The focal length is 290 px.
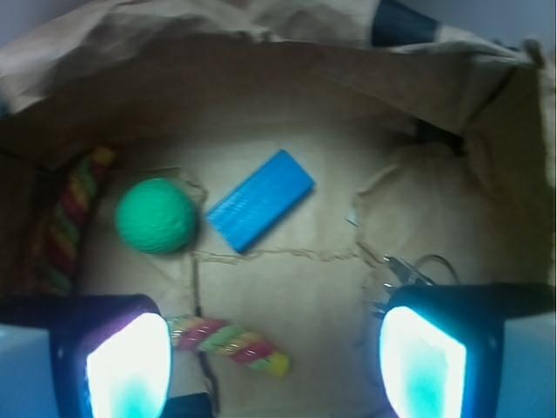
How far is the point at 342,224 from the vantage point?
7.18 inches

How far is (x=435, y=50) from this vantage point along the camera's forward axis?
8.0 cm

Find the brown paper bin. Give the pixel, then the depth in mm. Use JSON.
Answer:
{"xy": [261, 61], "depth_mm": 139}

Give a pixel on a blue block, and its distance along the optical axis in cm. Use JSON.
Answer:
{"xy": [259, 200], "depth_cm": 16.9}

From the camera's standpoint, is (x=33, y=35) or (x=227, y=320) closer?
(x=33, y=35)

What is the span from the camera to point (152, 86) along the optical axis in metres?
0.146

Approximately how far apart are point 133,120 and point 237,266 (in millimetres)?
108

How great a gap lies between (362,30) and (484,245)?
149 millimetres

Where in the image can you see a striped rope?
[231,344]

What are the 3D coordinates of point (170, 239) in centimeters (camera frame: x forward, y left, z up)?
(14.8, 4.9, -1.3)

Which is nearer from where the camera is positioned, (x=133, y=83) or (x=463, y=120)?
(x=463, y=120)

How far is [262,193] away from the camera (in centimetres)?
17.0

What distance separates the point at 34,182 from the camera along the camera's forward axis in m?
0.158

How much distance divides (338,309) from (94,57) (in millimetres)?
173

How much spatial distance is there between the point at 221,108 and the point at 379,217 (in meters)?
0.119

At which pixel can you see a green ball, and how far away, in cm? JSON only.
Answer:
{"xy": [157, 215], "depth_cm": 14.3}

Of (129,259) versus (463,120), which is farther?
(129,259)

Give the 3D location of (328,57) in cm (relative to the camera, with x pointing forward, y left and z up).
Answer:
(12.3, -2.8, 6.8)

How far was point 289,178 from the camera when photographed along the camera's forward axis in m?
0.172

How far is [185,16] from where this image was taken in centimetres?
9.6

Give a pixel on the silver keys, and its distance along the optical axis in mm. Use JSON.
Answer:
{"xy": [409, 272], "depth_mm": 174}

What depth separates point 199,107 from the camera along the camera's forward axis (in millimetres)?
171
